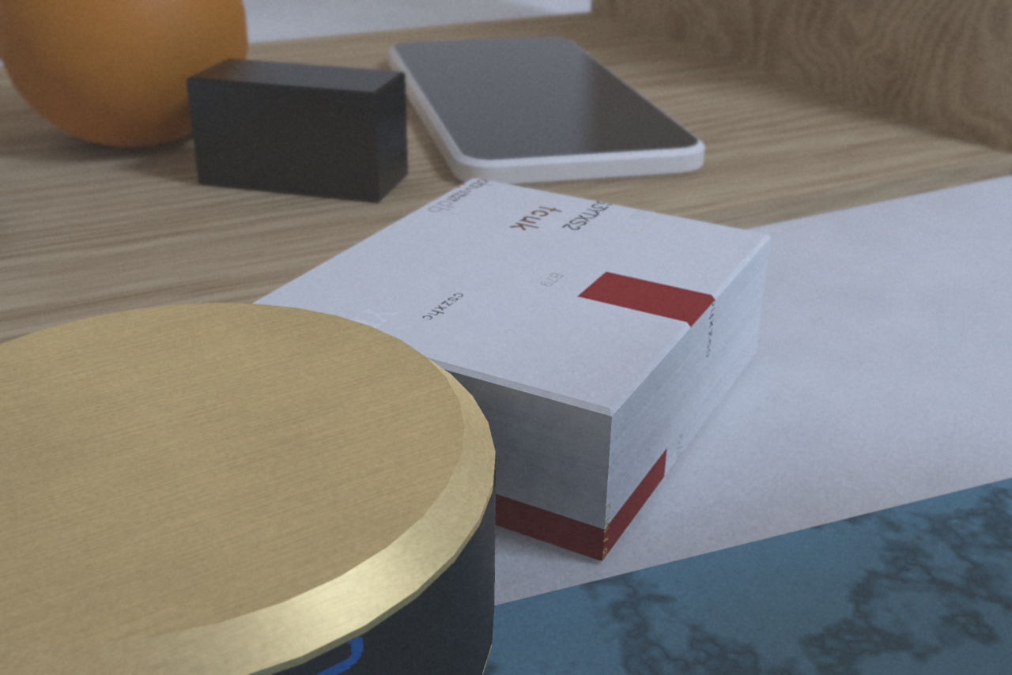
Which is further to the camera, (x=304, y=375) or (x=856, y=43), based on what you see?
(x=856, y=43)

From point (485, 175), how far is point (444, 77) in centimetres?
9.5

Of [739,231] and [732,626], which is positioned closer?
[732,626]

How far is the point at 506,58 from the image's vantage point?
41.5 cm

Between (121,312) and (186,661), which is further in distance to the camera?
(121,312)

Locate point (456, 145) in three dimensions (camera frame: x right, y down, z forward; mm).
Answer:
(-14, -55, 318)

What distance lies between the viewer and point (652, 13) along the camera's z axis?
1.628ft

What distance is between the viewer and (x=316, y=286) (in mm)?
199

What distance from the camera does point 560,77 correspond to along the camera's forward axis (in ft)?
1.277

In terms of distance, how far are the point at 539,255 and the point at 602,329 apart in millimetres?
33

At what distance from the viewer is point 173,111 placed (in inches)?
12.51

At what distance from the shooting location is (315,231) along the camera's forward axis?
10.99 inches

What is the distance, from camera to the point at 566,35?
1.607 feet

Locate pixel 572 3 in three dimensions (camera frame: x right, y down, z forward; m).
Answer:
(0.036, -0.180, 0.595)

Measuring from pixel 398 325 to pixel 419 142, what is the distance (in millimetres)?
173

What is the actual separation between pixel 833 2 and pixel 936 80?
0.055 m

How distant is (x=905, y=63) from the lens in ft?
1.228
